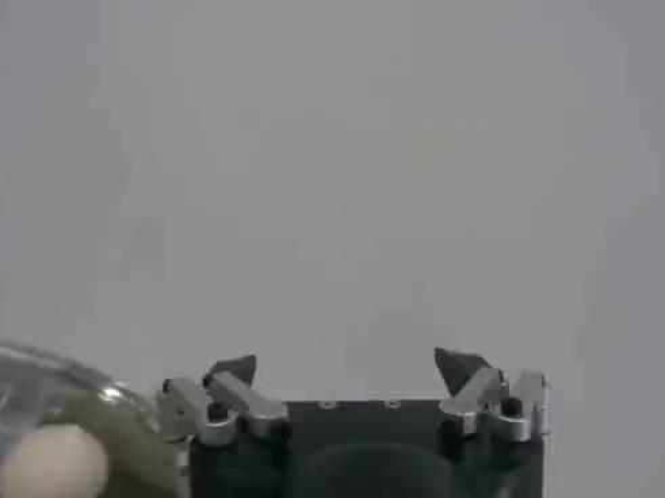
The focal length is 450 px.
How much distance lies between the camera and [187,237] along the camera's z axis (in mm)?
621

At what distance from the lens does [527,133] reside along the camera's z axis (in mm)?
536

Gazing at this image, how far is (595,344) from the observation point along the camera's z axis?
47.2 cm

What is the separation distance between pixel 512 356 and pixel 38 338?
66.5 cm

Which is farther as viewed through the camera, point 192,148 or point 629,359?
point 192,148

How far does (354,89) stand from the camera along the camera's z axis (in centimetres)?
60.5

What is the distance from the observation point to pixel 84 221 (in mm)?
674

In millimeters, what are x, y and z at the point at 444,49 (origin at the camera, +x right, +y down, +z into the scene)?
(146, -258, 585)

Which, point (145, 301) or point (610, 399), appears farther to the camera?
point (145, 301)

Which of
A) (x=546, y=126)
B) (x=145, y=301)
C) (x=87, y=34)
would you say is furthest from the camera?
(x=87, y=34)

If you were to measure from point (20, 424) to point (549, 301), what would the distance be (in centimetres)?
53.0

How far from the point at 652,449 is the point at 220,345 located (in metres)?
0.494

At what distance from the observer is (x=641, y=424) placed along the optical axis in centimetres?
44.8

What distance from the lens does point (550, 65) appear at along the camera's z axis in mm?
546

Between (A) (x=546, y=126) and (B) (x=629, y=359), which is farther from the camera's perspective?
(A) (x=546, y=126)

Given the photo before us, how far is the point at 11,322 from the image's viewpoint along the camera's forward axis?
68.6cm

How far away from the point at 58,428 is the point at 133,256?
0.994 feet

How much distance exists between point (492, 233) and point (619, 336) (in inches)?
6.63

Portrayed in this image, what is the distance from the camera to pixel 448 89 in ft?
1.877

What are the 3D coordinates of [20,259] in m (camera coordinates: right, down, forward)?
(-0.492, 0.016, 0.699)

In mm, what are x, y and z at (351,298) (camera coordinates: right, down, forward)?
(23, 60, 542)

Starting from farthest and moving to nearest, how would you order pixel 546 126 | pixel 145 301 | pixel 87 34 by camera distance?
pixel 87 34 > pixel 145 301 > pixel 546 126

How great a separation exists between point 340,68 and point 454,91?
158mm
